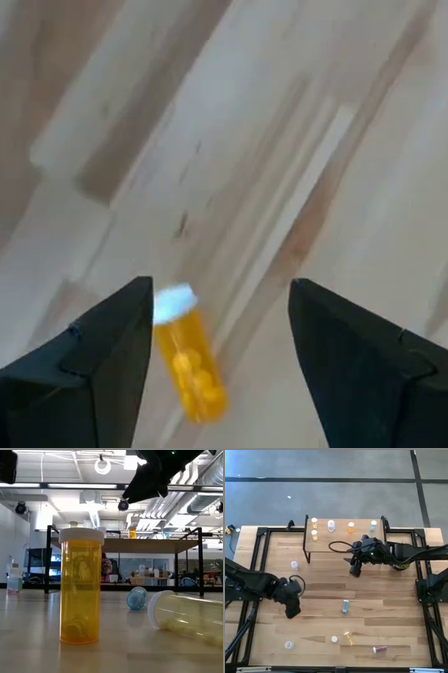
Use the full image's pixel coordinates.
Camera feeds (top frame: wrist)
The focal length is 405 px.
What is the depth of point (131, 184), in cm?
20.0
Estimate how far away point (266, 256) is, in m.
0.214
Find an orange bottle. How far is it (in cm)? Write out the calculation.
Position in the image: (188, 361)
Endpoints: (166, 288), (208, 422)
Size in pixels = sqrt((208 - 166)^2 + (422 - 288)^2) = 140 px
True size ≈ 6.8 cm
Depth = focal length * true size / size in pixels = 405 * 6.8 / 140 = 19.7 cm
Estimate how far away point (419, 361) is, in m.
0.064
